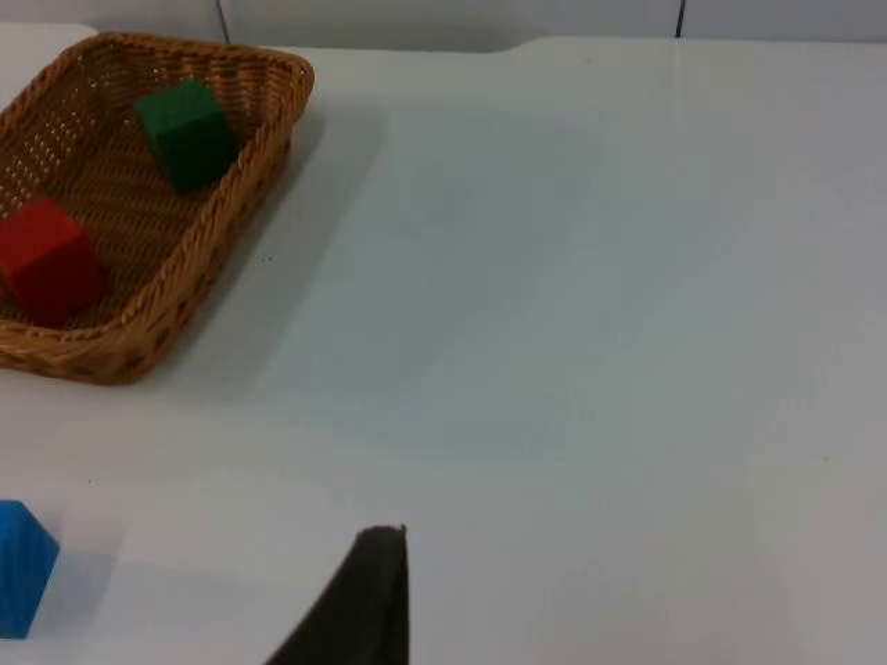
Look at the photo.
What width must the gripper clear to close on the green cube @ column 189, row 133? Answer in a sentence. For the green cube @ column 189, row 133, the width is 5.2 cm.
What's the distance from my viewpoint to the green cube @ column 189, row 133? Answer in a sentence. The distance between the lens and the green cube @ column 189, row 133 is 56.1 cm.
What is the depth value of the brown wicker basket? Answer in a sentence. Looking through the camera, the brown wicker basket is about 61.6 cm away.
